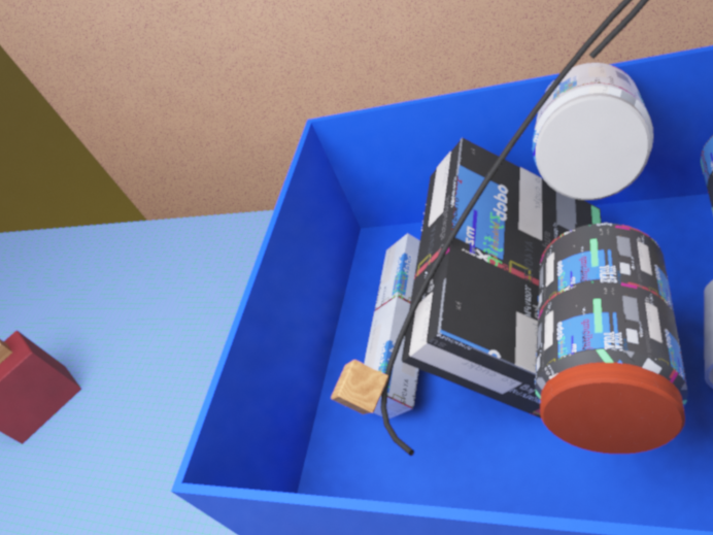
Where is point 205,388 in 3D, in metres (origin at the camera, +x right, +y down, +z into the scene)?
(-0.173, 0.138, 0.661)

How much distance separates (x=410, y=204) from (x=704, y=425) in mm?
369

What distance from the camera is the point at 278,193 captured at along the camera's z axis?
1265mm

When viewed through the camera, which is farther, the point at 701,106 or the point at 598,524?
the point at 701,106

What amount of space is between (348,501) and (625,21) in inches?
14.63

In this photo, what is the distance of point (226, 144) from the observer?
1.185 metres

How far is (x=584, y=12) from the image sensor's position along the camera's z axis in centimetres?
82.7

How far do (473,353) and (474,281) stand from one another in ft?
0.192

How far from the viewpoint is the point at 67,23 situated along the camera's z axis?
1.035m

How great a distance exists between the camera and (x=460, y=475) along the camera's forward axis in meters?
0.502

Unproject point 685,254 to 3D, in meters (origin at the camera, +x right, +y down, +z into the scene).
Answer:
(0.316, -0.013, 0.569)

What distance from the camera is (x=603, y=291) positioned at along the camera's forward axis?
1.259 ft

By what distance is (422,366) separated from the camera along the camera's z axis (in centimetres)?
46.0

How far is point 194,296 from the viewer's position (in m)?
0.769

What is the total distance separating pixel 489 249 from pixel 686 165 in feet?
0.825

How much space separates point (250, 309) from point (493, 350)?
0.652ft

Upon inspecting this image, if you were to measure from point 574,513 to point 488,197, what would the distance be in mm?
266

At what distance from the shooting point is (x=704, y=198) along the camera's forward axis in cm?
60.3

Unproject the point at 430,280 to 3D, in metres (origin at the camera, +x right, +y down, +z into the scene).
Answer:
(0.058, 0.011, 0.465)
